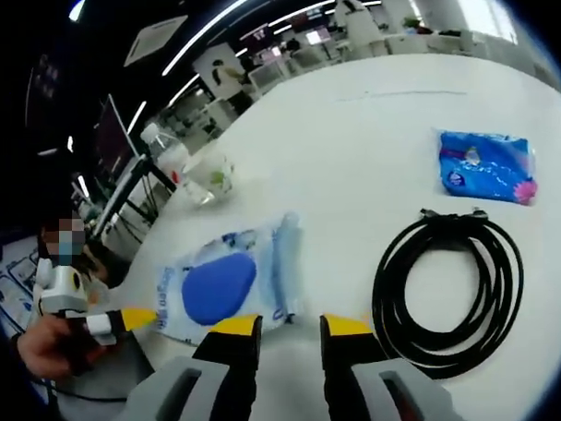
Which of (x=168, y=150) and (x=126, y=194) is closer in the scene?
(x=168, y=150)

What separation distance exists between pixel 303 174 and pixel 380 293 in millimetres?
181

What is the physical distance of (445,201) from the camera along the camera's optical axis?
5.07 inches

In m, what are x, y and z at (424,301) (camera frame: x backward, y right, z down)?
(-0.095, 0.098, 0.060)

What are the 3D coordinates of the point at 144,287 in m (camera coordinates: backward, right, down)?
(-0.289, -0.265, 0.143)

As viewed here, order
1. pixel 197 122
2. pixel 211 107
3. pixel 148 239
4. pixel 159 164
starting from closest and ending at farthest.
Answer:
pixel 159 164
pixel 148 239
pixel 211 107
pixel 197 122

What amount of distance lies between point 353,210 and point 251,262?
11.0 centimetres

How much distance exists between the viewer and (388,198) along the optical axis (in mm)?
165

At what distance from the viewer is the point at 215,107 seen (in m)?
3.18

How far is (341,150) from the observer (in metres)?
0.25

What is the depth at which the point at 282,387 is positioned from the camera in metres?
0.10

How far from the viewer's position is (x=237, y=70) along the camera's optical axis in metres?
2.45

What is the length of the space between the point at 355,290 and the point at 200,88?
480.2cm

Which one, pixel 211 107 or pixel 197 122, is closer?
pixel 211 107

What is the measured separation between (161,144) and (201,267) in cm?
21.1

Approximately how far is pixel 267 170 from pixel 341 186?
139 mm

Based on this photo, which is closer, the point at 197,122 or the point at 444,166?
the point at 444,166

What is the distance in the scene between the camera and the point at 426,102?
232 mm

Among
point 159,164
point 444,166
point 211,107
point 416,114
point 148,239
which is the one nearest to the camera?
point 444,166

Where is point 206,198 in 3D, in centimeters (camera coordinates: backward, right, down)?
(-34.3, -13.7, -2.3)

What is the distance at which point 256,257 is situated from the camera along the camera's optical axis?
186mm

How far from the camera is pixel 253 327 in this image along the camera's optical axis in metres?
0.08

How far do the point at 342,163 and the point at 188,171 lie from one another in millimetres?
209
